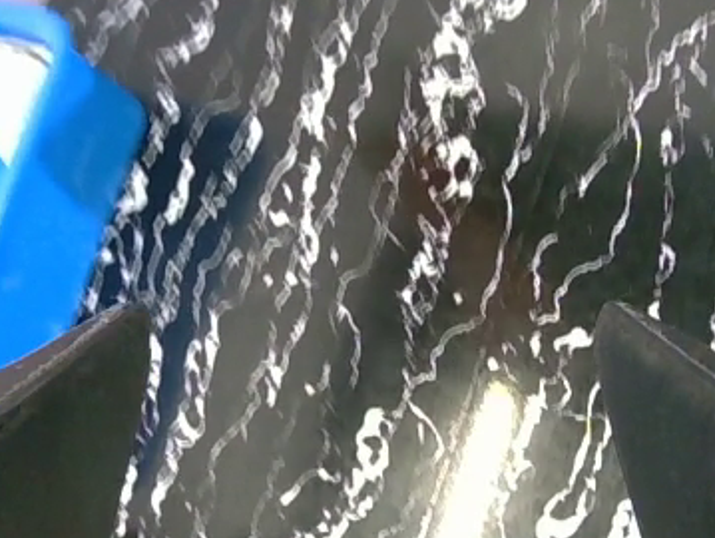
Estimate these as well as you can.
pixel (110, 264) camera distance:
68.2 cm
camera-nearest of pixel (660, 24) and pixel (218, 266):
pixel (660, 24)
viewer distance to pixel (476, 537):
47.4 cm
